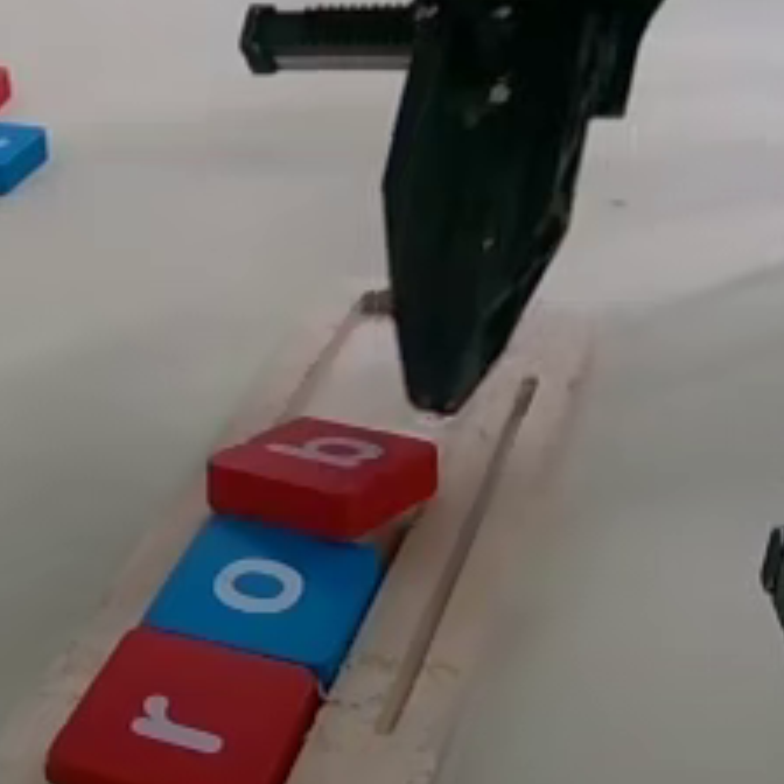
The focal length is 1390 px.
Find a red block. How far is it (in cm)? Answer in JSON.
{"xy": [187, 733], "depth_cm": 18.9}
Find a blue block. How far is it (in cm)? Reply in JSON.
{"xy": [264, 593], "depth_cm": 21.5}
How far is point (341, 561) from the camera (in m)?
0.22
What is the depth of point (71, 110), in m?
0.44
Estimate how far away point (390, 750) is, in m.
0.19
